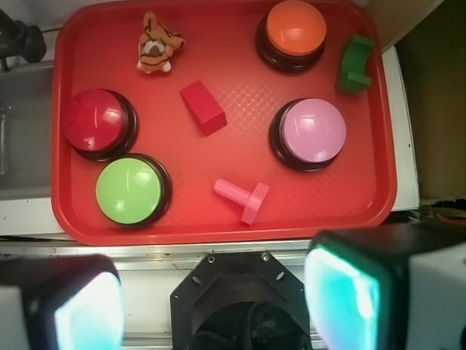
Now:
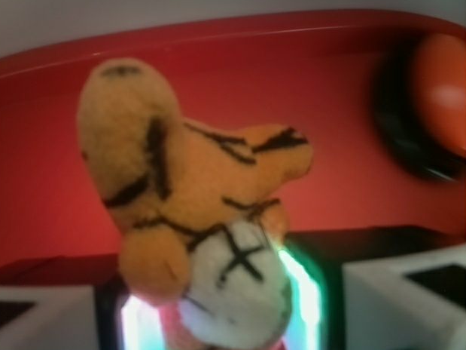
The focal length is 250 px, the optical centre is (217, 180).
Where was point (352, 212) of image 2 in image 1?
[237, 77]
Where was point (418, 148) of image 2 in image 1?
[269, 51]
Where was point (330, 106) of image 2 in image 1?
[237, 33]
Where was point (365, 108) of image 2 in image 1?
[254, 36]
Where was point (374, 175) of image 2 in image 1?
[252, 65]
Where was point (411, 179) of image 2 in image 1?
[271, 69]
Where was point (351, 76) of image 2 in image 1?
[250, 21]
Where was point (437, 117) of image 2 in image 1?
[274, 35]
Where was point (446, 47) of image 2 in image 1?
[287, 6]
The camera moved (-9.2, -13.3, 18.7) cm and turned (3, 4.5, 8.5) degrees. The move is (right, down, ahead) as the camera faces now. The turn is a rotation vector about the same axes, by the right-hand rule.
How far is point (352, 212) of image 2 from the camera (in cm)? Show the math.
Match in image 1: (237, 77)
Lens distortion: small
With the camera's turn undone = (237, 77) rotated by (-3, -4.5, -8.5) degrees = (203, 92)
Disparity in x = 203 - 352 = -149 px
Pixels from centre = 203 - 217 = -14 px
Depth = (focal length * move right - pixels from centre * move ahead) / disparity = (250 * (-9.2) - (-14) * 18.7) / (-149) = (-2300 - (-261.8)) / (-149) = -2038.2 / (-149) = 13.7 cm
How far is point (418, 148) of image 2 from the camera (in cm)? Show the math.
Match in image 1: (269, 51)
Lens distortion: too large to triangulate
Depth by eye: about 12.8 cm
